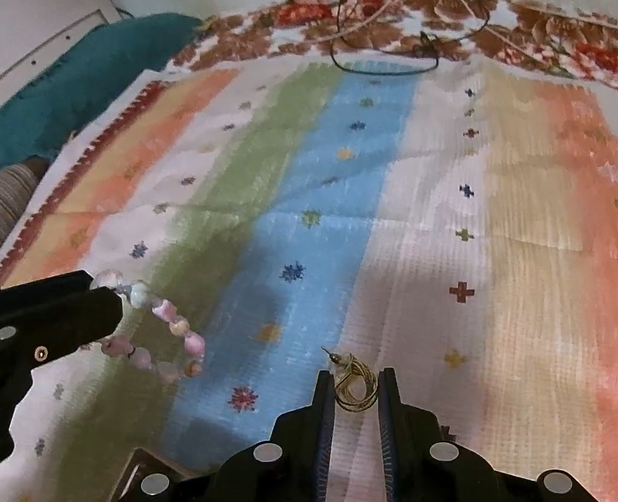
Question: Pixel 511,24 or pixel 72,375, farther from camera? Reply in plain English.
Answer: I think pixel 511,24.

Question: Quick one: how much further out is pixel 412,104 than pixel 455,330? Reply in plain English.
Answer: Roughly 8.4 inches.

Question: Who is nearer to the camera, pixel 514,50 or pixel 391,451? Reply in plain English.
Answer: Pixel 391,451 is in front.

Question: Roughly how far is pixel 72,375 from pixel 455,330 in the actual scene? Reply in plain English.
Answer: They're about 13.5 inches apart.

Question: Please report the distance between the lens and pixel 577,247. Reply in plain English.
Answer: It's 10.4 inches away.

